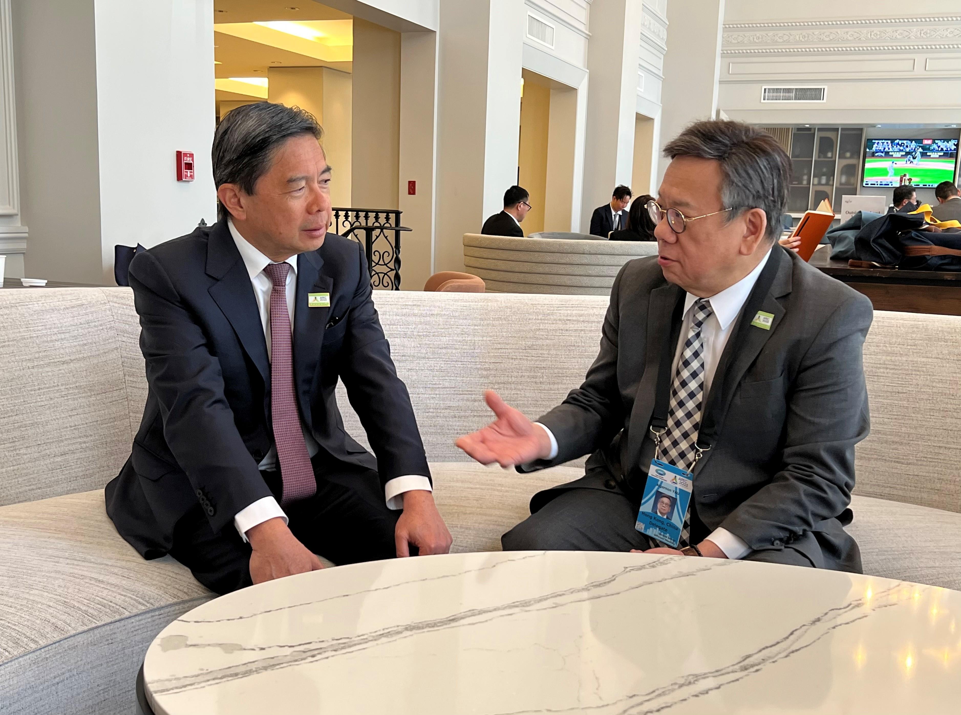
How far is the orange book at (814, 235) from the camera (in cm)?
370.5
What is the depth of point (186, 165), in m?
4.980
